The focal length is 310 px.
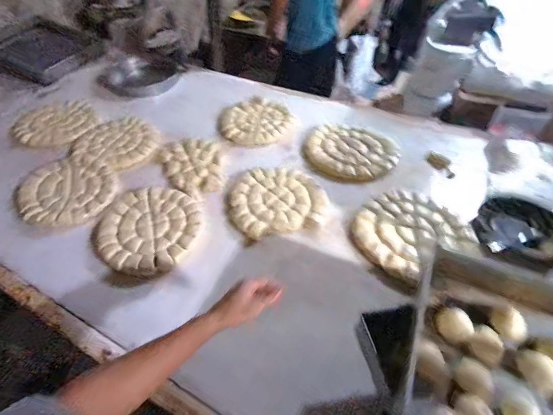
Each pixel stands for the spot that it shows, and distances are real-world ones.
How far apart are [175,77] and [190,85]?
2.86 inches

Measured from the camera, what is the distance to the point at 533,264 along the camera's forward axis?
0.81 metres

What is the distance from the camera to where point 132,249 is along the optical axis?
0.74m

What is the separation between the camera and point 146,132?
3.483 ft

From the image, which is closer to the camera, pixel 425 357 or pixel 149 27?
pixel 425 357

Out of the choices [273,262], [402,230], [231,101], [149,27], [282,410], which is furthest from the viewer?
[149,27]

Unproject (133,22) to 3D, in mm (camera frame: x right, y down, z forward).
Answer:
(-778, -1006, 1639)

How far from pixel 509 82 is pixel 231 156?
2243mm

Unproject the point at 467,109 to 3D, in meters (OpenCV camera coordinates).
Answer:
(1.391, -0.717, 2.441)

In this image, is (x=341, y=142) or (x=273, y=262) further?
(x=341, y=142)

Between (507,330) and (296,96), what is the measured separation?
1085 mm

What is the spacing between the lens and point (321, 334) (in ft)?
2.15

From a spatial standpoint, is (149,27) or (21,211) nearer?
(21,211)

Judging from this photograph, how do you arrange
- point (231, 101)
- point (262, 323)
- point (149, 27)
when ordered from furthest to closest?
1. point (149, 27)
2. point (231, 101)
3. point (262, 323)

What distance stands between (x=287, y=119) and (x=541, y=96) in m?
2.03

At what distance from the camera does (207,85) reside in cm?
137.3

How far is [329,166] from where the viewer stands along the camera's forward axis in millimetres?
1020

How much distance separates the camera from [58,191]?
842 mm

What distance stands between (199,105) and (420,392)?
1299mm

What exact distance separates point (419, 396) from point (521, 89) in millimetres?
2546

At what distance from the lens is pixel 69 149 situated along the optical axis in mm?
987

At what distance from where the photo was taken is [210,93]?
1387 mm

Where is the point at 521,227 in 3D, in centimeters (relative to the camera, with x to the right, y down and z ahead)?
(60.4, 5.0, 83.8)
